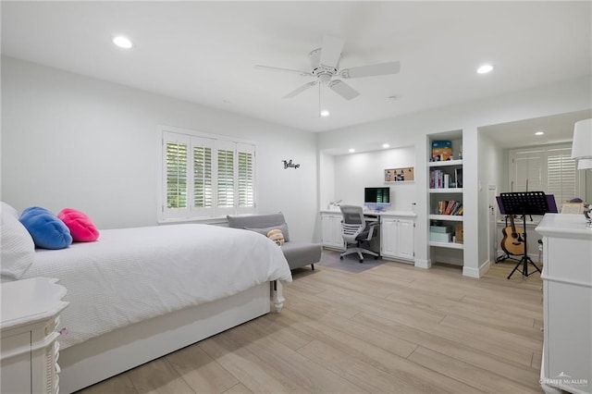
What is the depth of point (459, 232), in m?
4.332
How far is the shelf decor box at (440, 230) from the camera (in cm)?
451.2
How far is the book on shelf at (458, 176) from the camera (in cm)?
435.9
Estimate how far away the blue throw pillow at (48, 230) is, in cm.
175.9
